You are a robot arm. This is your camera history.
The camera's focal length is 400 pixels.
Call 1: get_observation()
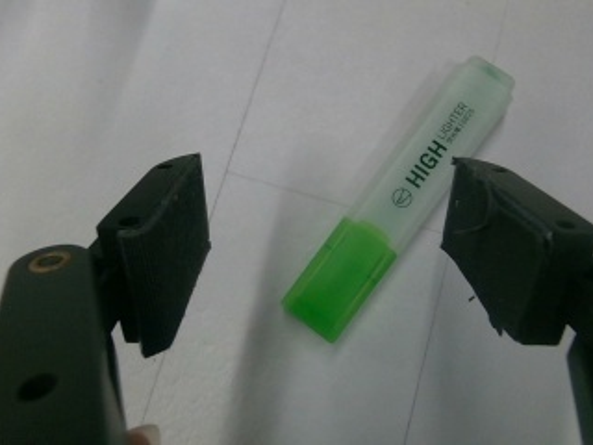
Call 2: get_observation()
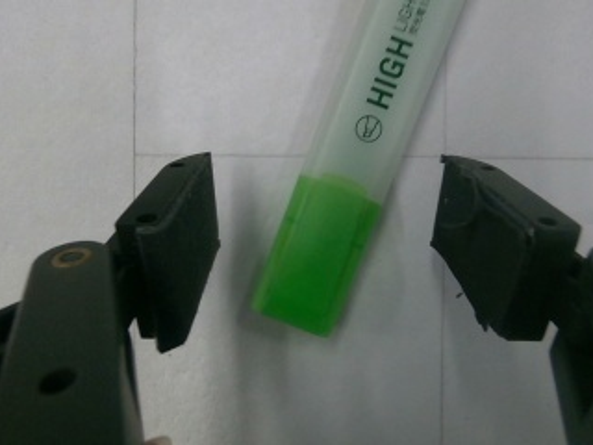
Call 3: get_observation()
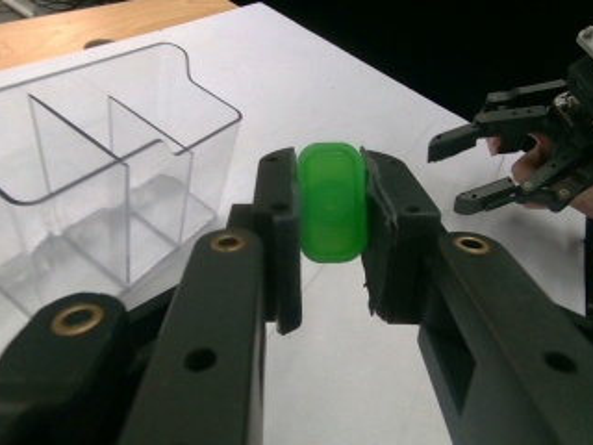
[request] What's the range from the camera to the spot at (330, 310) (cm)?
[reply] approx. 26.2 cm
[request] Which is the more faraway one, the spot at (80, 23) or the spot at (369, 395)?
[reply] the spot at (80, 23)
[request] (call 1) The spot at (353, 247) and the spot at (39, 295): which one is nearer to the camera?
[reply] the spot at (39, 295)
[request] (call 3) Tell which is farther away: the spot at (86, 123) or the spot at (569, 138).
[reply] the spot at (569, 138)
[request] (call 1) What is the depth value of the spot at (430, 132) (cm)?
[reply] approx. 14.5 cm
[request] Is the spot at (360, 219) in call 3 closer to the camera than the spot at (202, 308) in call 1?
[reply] yes
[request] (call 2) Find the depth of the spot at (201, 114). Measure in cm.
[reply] approx. 11.9 cm
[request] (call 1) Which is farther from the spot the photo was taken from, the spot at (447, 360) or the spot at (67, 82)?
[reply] the spot at (67, 82)
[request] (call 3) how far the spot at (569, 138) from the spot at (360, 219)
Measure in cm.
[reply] approx. 26.0 cm
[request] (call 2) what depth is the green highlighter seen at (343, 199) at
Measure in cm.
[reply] approx. 10.5 cm
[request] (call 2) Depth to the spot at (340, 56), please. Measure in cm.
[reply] approx. 11.7 cm
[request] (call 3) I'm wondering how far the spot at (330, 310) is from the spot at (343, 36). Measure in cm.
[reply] approx. 65.7 cm
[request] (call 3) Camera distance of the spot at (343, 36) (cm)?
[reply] approx. 76.7 cm
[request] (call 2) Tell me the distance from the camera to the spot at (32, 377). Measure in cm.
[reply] approx. 4.9 cm
